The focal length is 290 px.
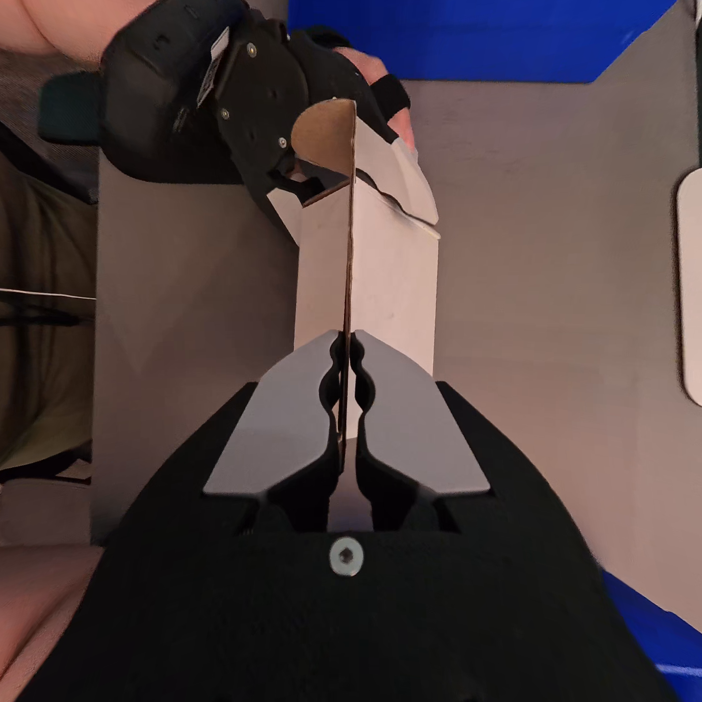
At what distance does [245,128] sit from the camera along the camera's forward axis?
0.189 meters

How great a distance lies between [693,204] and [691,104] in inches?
3.92

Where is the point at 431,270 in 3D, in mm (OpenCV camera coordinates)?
(62, -62, 226)

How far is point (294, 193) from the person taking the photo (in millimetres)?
208

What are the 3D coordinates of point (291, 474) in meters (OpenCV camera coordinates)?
(-0.014, 0.028, 0.068)

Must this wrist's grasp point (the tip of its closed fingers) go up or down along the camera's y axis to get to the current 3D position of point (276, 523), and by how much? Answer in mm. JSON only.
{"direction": "down", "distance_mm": 41}

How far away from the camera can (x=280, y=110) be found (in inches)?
6.84

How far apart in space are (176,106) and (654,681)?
206 millimetres

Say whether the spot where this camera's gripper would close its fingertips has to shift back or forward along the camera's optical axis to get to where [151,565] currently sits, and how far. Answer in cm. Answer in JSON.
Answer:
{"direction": "back", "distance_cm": 9.3}

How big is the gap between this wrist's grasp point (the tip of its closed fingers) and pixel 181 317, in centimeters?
21.4

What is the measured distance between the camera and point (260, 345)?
0.282m

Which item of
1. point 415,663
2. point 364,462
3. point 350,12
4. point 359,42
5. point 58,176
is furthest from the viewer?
point 58,176

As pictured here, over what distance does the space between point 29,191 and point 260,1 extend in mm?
292

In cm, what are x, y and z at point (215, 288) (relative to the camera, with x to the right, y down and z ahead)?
(-13.1, -6.0, 28.4)

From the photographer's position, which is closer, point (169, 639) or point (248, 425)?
point (169, 639)

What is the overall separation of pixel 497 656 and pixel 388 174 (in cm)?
20.4

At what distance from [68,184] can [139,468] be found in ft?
1.944

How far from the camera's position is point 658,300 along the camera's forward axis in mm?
278

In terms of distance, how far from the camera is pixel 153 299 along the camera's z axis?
0.932ft

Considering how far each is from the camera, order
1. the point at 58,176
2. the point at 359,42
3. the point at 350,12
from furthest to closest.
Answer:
the point at 58,176 > the point at 359,42 > the point at 350,12

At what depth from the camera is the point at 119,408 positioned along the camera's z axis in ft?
0.923

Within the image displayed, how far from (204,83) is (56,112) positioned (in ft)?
1.511

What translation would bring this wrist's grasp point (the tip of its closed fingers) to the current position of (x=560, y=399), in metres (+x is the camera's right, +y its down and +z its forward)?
(0.199, 0.053, 0.132)

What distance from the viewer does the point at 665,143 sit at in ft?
0.923

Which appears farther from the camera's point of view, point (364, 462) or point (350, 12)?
point (350, 12)

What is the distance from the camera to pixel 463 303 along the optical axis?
0.281 m
